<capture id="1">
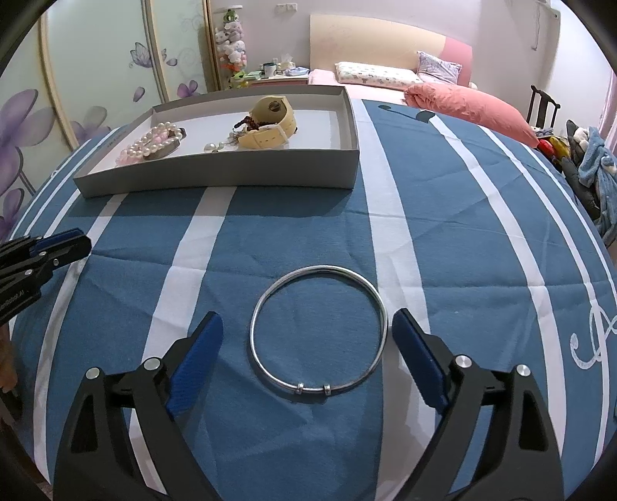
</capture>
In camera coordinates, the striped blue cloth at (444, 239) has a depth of 0.151 m.
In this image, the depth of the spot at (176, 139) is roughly 0.233 m.
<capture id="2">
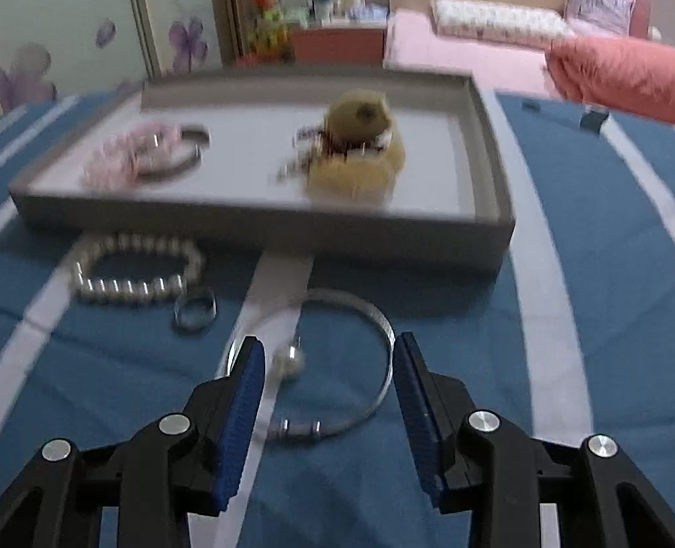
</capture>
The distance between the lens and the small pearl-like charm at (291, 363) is 0.160 m.
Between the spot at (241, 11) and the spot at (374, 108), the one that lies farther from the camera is the spot at (241, 11).
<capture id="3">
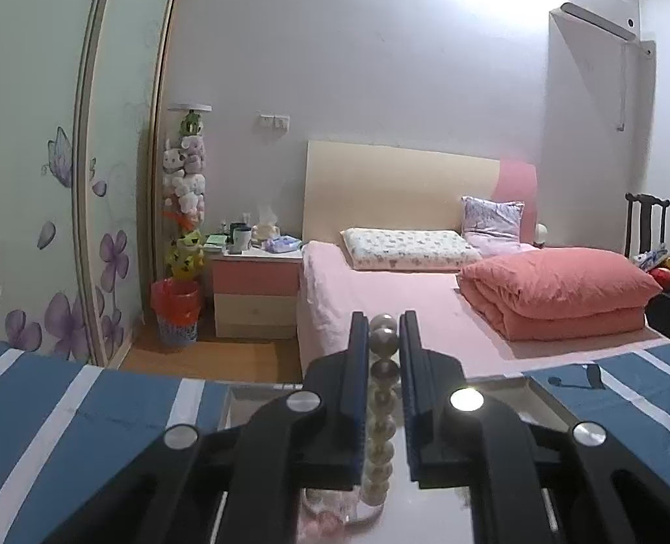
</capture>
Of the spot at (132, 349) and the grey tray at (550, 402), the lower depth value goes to the grey tray at (550, 402).
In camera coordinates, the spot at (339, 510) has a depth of 0.251 m.
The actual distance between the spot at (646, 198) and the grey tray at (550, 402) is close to 2.561 m.
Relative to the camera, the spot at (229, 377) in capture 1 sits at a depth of 0.100 m.
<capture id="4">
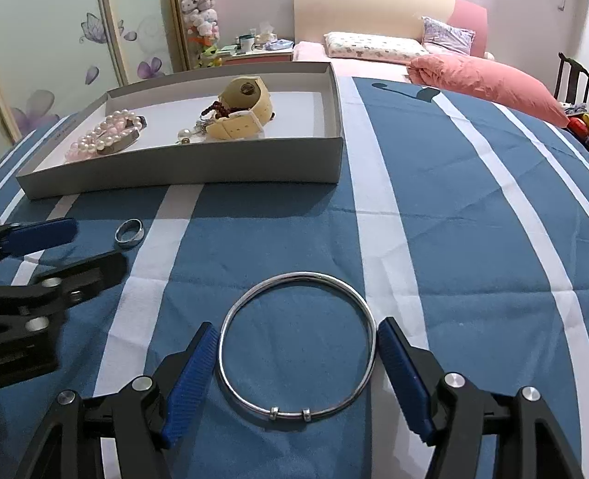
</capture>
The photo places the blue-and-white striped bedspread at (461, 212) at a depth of 0.170 m.
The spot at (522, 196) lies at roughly 0.184 m from the camera.
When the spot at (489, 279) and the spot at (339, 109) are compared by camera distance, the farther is the spot at (339, 109).
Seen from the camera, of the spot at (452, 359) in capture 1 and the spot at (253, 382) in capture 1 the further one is the spot at (253, 382) in capture 1.
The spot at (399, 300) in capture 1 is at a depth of 0.124 m.
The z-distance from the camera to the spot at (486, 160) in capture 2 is 0.239 m.
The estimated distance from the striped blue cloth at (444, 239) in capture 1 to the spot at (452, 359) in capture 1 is 0.105 m.
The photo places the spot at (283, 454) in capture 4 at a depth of 0.087 m.
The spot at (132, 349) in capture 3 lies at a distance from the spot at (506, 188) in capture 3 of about 2.332 m.
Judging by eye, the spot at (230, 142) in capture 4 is 0.166 m from the camera.
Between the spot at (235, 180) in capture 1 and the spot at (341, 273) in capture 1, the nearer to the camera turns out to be the spot at (341, 273) in capture 1.
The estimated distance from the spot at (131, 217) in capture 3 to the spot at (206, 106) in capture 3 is 0.689 m.
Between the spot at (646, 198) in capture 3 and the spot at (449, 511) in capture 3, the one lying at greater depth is the spot at (646, 198) in capture 3.
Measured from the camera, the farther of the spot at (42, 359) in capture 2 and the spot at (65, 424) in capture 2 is the spot at (42, 359) in capture 2.
